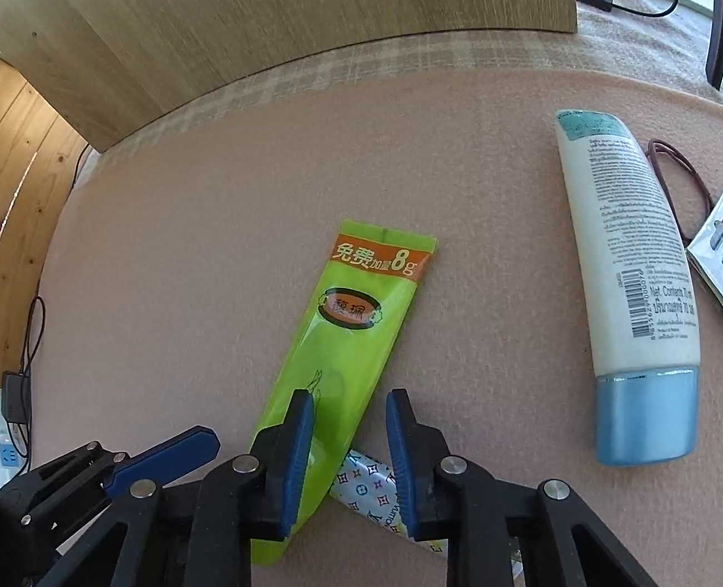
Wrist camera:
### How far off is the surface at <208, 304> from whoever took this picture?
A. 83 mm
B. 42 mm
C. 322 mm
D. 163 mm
D

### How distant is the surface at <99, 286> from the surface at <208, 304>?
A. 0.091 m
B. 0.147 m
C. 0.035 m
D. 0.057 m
B

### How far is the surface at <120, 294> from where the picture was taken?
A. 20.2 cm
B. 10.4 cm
A

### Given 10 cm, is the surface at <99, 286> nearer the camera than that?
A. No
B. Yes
A

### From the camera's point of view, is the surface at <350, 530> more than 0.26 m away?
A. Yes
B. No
B

